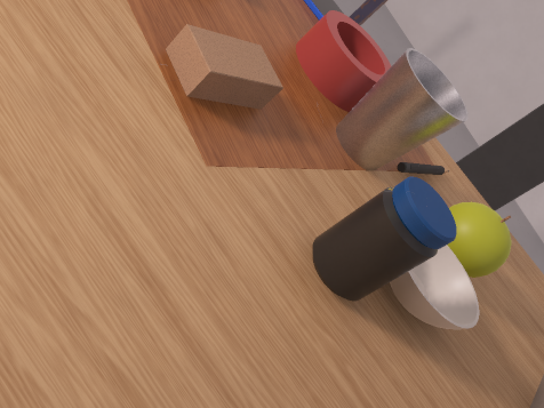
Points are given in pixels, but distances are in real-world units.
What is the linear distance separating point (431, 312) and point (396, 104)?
201 mm

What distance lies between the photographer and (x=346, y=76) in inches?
27.00

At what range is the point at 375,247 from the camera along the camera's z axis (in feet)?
1.537

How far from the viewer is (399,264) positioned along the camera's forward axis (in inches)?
18.57

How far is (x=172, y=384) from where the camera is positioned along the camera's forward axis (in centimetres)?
34.7

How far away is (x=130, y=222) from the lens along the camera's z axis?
1.289 feet

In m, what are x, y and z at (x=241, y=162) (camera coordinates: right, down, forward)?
(-0.025, -0.033, 0.517)

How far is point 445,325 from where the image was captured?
0.540 meters

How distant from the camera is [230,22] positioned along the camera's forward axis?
64.5cm

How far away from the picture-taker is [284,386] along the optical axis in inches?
16.09

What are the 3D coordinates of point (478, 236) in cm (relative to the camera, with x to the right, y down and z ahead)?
(19.4, 3.0, 62.6)

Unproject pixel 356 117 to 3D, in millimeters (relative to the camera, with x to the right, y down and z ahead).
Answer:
(83, -87, 651)

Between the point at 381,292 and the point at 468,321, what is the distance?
0.080 m

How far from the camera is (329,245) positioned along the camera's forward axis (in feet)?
1.621
